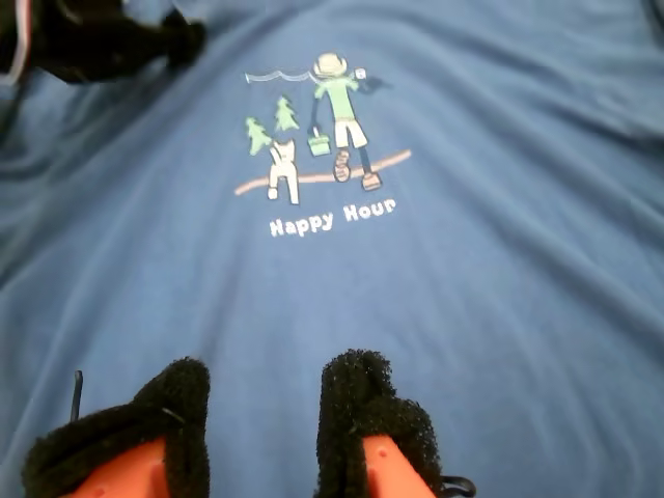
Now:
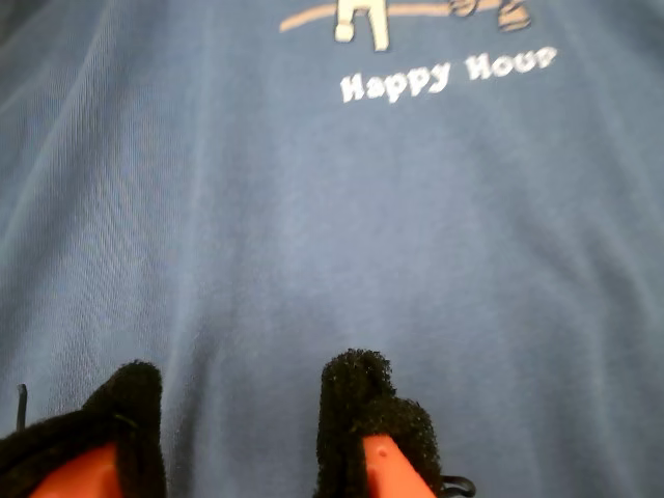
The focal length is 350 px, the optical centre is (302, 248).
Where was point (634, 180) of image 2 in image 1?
[444, 276]
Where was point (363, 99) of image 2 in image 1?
[284, 234]
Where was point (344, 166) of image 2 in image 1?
[273, 277]
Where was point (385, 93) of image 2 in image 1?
[297, 231]
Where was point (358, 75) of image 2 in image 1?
[279, 220]
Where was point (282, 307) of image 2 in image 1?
[234, 370]
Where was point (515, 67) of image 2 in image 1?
[372, 213]
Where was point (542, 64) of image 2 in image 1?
[388, 210]
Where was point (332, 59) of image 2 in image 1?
[265, 210]
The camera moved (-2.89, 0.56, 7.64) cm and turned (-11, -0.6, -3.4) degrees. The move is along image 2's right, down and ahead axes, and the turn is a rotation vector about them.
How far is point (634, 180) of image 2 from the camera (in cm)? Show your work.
Same point in image 1: (444, 276)
Lens distortion: small
Without the rotation = (444, 276) rotated by (11, 0.6, 3.4) degrees = (448, 217)
Shift in x = 448 - 634 = -186 px
Pixels from centre = 448 - 302 = 146 px
Depth = (focal length × move right - pixels from centre × move ahead) / shift = (350 × (-2.89) - 146 × 7.64) / (-186) = (-1011.5 - 1115.44) / (-186) = -2126.94 / (-186) = 11.4 cm
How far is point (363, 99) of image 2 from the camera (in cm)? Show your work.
Same point in image 1: (284, 234)
Lens distortion: small
Without the rotation = (284, 234) rotated by (11, 0.6, 3.4) degrees = (290, 164)
Shift in x = 290 - 363 = -73 px
Pixels from centre = 290 - 302 = -12 px
Depth = (focal length × move right - pixels from centre × move ahead) / shift = (350 × (-2.89) - (-12) × 7.64) / (-73) = (-1011.5 - (-91.68)) / (-73) = -919.82 / (-73) = 12.6 cm
